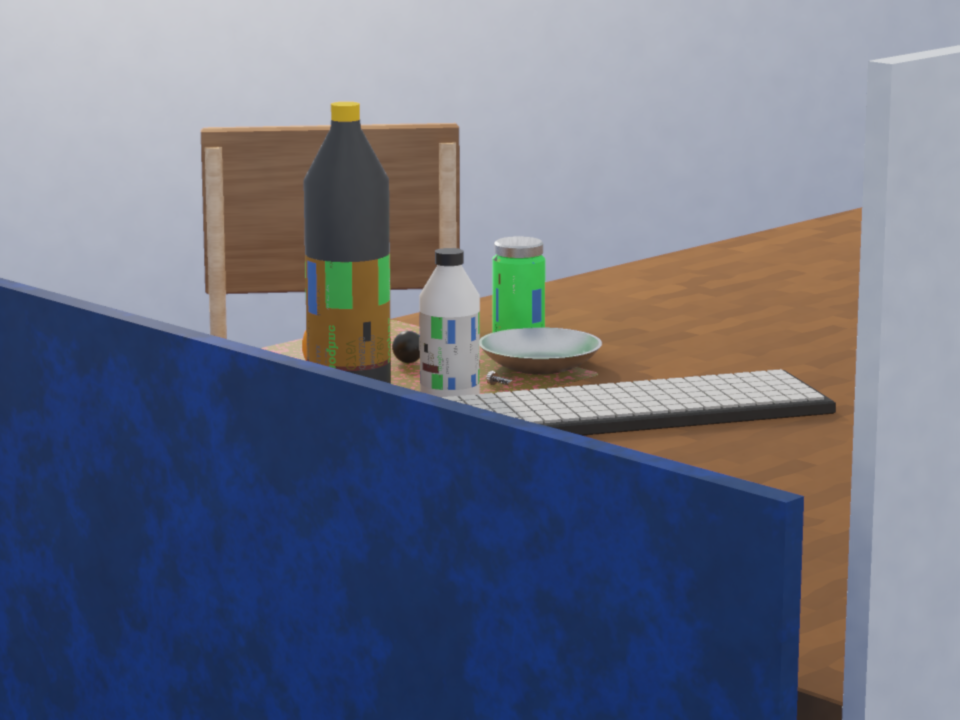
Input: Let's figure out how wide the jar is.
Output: 0.06 m
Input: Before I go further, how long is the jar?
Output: 0.10 m
